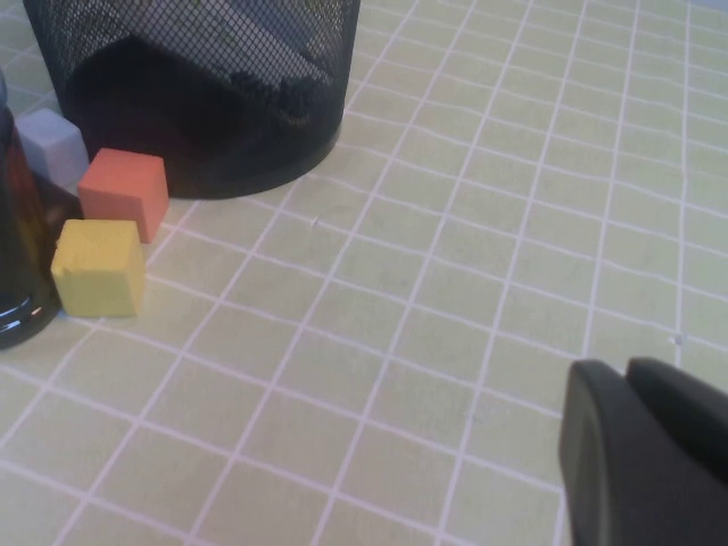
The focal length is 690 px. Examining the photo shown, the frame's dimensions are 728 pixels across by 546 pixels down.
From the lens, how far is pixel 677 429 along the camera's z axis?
94 millimetres

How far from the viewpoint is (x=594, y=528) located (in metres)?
0.101

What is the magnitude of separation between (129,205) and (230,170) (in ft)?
0.235

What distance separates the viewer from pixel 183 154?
0.415 metres

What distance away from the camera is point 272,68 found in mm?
402

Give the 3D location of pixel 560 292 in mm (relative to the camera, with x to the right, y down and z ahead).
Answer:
(118, 3, 413)

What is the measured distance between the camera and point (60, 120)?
1.364 feet

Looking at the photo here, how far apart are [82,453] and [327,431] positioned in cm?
11.1

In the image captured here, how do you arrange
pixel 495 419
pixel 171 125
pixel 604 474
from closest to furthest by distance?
pixel 604 474 < pixel 495 419 < pixel 171 125

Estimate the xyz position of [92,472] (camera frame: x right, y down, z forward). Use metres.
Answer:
(-0.119, 0.082, 0.309)

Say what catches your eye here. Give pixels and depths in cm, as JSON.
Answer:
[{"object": "yellow block", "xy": [99, 266], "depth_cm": 34.2}, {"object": "orange block", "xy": [123, 193], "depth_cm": 38.0}]

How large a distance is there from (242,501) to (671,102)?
0.477m

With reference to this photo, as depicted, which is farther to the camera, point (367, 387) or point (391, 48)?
point (391, 48)

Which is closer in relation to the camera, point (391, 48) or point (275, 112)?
point (275, 112)

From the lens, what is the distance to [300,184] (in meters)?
0.456

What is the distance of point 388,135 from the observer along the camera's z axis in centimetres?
50.4

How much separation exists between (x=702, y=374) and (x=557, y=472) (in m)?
0.113

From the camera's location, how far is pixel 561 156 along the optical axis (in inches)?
20.01
